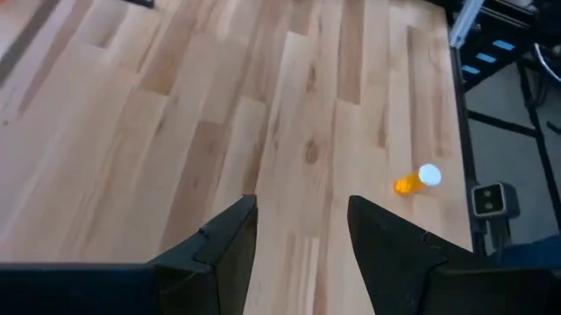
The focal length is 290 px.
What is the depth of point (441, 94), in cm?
49.5
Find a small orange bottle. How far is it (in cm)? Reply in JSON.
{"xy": [425, 178], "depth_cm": 34.5}
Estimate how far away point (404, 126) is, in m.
0.45
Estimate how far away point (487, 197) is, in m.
0.40
